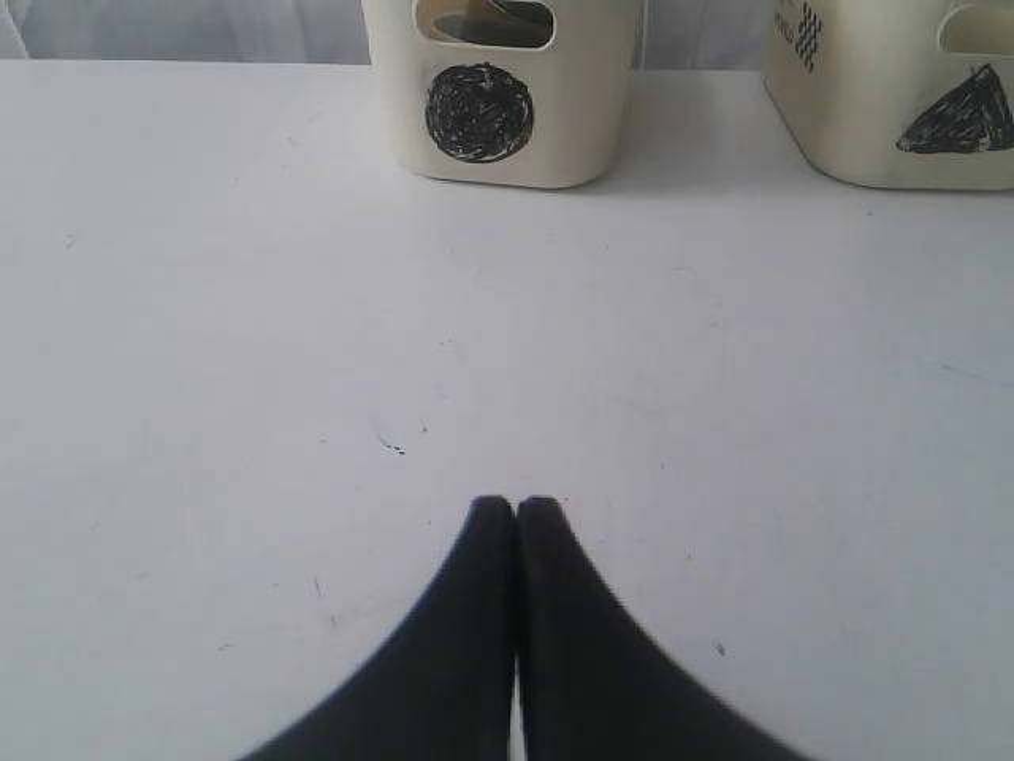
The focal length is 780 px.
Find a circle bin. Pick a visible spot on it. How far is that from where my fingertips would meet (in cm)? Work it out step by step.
Where the fingertips would meet: at (515, 553), depth ≈ 12.0 cm
Circle bin: at (504, 91), depth ≈ 45.2 cm
Ahead = object depth - fingertip depth = 45.2 - 12.0 = 33.2 cm
Right of the fingertips ≈ -0.1 cm
Down from the fingertips ≈ -17.9 cm
Distance = sqrt(ahead^2 + right^2 + down^2) = sqrt(33.2^2 + (-0.1)^2 + (-17.9)^2) = 37.7 cm
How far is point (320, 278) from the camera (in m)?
0.427
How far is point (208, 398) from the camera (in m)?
0.350
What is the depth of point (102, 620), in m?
0.263
